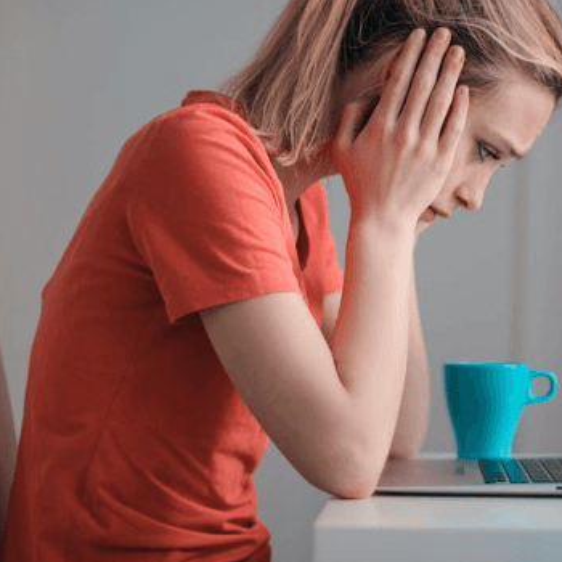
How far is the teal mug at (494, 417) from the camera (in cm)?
104.7
